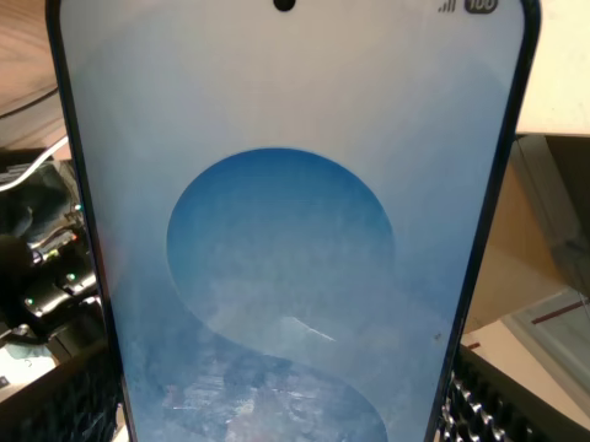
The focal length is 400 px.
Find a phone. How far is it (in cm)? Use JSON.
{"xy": [293, 127], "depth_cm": 6.9}
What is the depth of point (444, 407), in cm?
9.0
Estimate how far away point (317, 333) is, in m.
0.09
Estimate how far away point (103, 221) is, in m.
0.08
